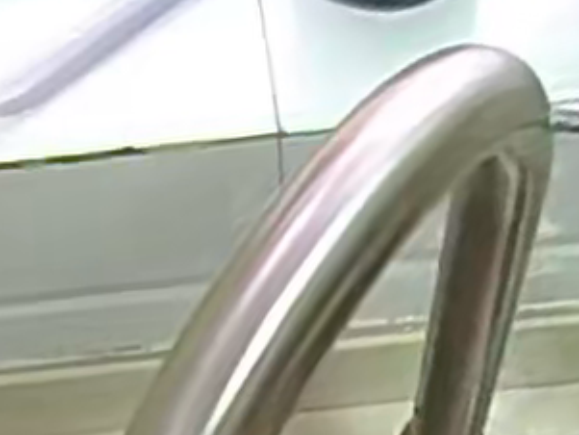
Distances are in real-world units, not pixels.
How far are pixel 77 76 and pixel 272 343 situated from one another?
0.280 metres

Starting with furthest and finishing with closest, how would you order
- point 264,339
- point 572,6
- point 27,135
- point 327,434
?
point 327,434
point 572,6
point 27,135
point 264,339

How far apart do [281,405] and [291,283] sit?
0.81 inches

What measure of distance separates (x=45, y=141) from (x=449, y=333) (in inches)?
6.20

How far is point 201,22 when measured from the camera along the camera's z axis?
510 millimetres

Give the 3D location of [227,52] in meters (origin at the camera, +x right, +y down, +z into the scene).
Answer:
(-0.022, -0.060, 0.503)

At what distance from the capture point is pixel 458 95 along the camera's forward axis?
266mm

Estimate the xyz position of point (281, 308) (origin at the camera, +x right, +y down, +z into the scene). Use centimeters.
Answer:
(-0.1, 1.5, 23.2)

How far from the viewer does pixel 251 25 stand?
0.509 m

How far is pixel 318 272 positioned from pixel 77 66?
0.278 meters

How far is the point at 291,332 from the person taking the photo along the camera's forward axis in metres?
0.232

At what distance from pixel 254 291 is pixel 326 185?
0.081ft

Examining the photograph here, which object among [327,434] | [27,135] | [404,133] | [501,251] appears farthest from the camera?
[327,434]

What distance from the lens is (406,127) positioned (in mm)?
255

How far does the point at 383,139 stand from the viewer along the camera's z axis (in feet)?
0.825

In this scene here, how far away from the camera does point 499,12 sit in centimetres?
54.0

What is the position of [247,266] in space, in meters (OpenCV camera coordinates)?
(-0.007, 0.008, 0.234)

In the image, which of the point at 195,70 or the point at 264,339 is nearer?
the point at 264,339

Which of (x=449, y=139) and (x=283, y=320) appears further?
(x=449, y=139)

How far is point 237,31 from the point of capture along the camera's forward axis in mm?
509

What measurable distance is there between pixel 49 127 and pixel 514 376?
0.278 metres

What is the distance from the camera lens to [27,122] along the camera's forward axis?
1.561 ft

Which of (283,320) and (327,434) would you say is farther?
(327,434)
